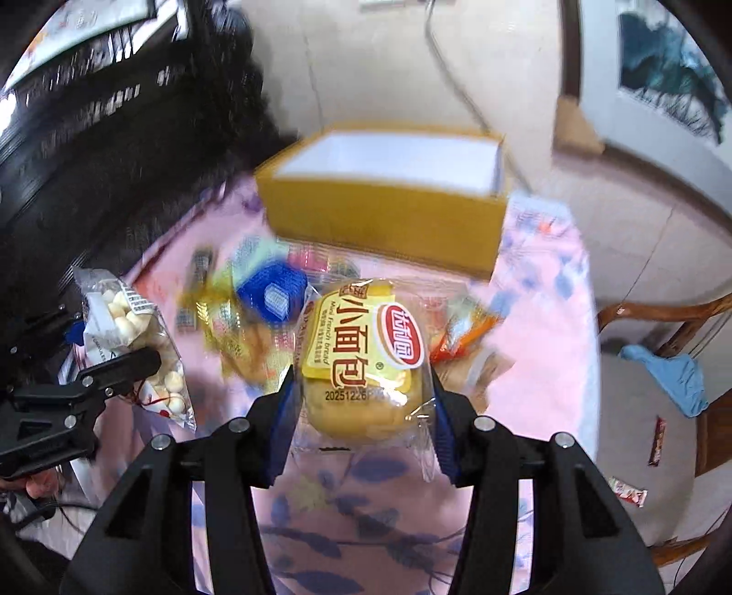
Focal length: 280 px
Input: Can you measure pixel (168, 374) to pixel (517, 132)? (Unit: meters) Just the number.
Output: 0.578
Input: Order pixel (168, 374) and pixel (379, 336) by distance to the camera: which is closest?
Output: pixel (379, 336)
Input: How far is pixel (243, 285) from me, looking through this camera? (Unit: meters) Just the number.
Output: 0.303
Input: Distance between pixel (449, 106) and pixel (243, 285) please
(Unit: meters) Just the number.
Output: 0.453
Input: If I'm looking through this camera, how far away is pixel (587, 268)? (Unit: meters) Just the number.
Output: 0.307
Input: Would you say pixel (449, 106) is behind pixel (332, 404), depth-wise, from the camera's view? Answer yes or no.
Output: yes
Input: From this vantage point, how far off is pixel (517, 132)? (Unit: meters) Just the number.
Output: 0.382
